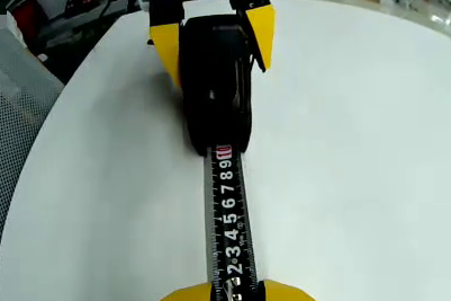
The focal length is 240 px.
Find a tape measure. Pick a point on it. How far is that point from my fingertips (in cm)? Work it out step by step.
Where the fingertips would meet: pixel (246, 273), depth ~ 12.5 cm
Tape measure: pixel (234, 279), depth ~ 11.3 cm
Ahead = object depth - fingertip depth = 11.3 - 12.5 = -1.2 cm
Right of the fingertips ~ -0.7 cm
Down from the fingertips ~ -0.3 cm
Straight-line distance = sqrt(ahead**2 + right**2 + down**2) = sqrt((-1.2)**2 + (-0.7)**2 + (-0.3)**2) = 1.4 cm
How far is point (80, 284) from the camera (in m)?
0.116
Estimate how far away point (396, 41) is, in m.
0.328
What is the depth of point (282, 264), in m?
0.131
